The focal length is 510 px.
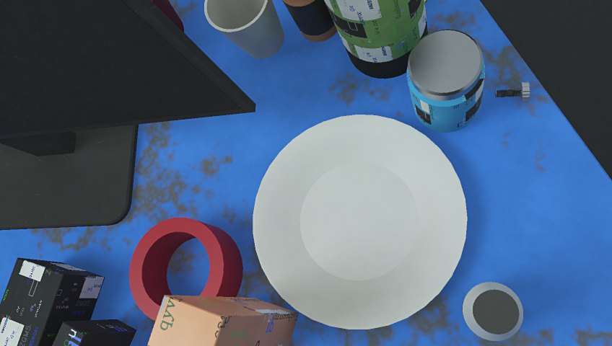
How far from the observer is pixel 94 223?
1.947ft

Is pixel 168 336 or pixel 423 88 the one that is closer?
pixel 168 336

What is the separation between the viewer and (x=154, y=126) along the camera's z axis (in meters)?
0.614

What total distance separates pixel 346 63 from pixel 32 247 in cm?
43.7

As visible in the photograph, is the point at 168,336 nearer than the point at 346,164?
Yes

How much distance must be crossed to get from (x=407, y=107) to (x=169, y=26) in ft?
0.927

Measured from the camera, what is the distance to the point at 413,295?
46.7 centimetres

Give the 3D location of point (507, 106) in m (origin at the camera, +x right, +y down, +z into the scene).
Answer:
(0.199, -0.066, 0.503)

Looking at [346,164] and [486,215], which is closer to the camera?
[486,215]

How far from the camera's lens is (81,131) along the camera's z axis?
63.1 cm

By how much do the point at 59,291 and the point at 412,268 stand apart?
0.356 m

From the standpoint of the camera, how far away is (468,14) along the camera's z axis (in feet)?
1.762

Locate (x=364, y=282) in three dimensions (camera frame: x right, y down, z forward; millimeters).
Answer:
(57, 107, 495)

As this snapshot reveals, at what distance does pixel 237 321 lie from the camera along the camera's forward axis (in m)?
0.371

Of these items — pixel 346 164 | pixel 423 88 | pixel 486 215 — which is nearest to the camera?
pixel 423 88

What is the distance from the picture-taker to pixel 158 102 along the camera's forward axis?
44.2cm

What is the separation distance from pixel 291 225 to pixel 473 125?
209mm

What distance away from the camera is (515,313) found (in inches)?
13.71

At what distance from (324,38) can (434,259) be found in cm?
27.1

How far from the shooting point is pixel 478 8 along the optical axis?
0.536 meters

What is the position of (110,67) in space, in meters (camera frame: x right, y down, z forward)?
(-0.145, -0.078, 0.376)

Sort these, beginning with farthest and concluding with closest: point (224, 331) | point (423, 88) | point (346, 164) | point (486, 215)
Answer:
point (346, 164) > point (486, 215) > point (423, 88) > point (224, 331)

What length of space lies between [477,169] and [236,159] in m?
0.257
